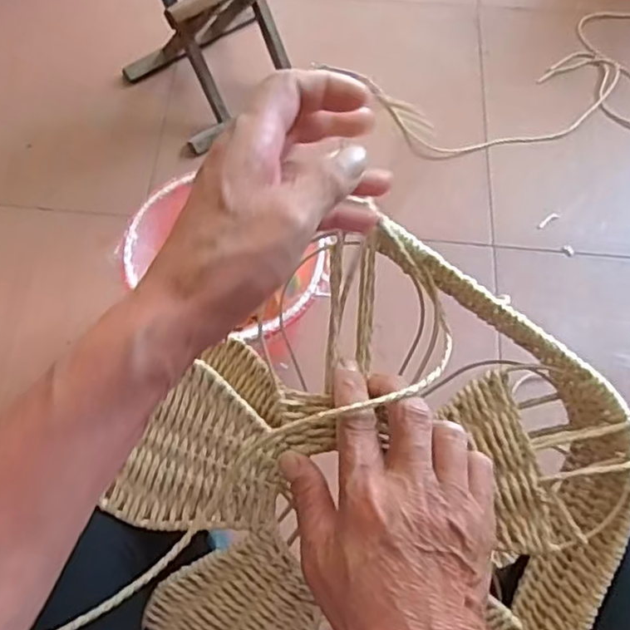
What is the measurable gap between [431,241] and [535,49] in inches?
19.31

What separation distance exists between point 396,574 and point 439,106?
1025 millimetres

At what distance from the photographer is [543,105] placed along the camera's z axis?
1.23 meters

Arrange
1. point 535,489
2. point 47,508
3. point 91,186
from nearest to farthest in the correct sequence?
point 47,508
point 535,489
point 91,186

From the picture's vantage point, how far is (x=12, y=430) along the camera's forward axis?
0.26 metres

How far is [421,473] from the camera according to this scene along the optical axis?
356 millimetres

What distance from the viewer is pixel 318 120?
1.186 feet

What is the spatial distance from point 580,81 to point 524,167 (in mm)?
239

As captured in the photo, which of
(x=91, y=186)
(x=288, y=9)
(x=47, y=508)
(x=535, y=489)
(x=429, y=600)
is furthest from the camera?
(x=288, y=9)

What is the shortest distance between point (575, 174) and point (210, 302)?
103.4 centimetres

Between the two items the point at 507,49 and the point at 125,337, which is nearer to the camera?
the point at 125,337

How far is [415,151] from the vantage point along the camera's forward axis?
3.750 ft

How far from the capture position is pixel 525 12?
4.371 feet

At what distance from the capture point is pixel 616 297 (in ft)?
3.54

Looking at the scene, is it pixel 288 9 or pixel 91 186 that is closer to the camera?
pixel 91 186

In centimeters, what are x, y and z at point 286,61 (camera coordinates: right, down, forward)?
(-5.6, -46.4, 117.8)

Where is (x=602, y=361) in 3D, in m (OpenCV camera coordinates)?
(0.431, 0.070, 1.031)

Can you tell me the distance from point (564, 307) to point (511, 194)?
214 millimetres

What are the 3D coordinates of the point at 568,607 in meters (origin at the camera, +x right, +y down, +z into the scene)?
(0.158, 0.185, 0.426)

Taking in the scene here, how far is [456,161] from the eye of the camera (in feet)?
3.79

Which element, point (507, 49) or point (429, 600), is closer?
point (429, 600)

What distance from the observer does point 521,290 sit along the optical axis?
107.7 centimetres

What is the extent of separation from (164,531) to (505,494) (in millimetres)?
216
